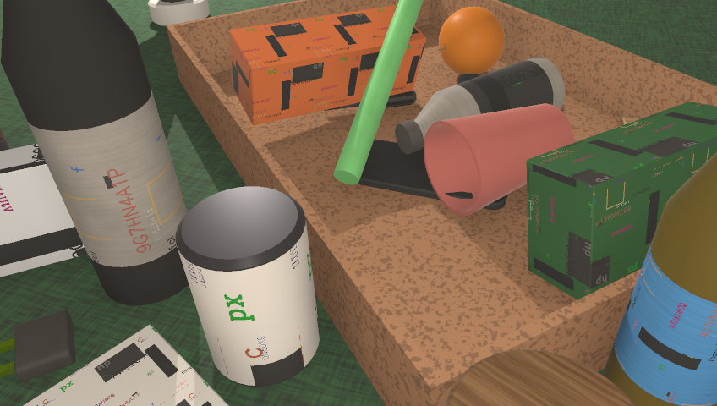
Query: Give me the depth of the plug at [41, 346].
Result: Close to 366 millimetres.
Query: Identify whichever of the bottle at [486, 97] and the box at [611, 195] lies farther from the camera.
Result: The bottle is further away.
Query: Measure the plug at [41, 346] to the can at [252, 282], straight line.
Result: Close to 179 millimetres.
Query: Could you estimate how far the can at [252, 282] is from the camera?
Result: 294 millimetres or so.
Query: Determine the distance from the box at [611, 195] to the bottle at [486, 97].
Result: Around 198 millimetres, point to point.
